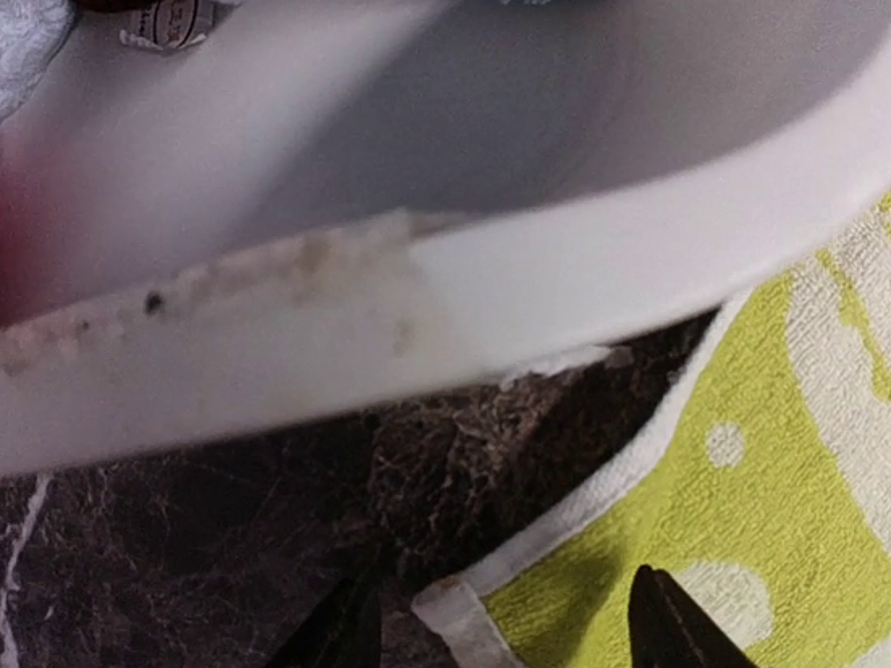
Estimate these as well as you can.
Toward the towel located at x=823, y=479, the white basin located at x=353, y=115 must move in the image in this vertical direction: down.
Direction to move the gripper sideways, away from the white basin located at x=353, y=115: right.
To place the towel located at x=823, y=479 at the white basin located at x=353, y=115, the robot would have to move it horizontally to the left in the image.
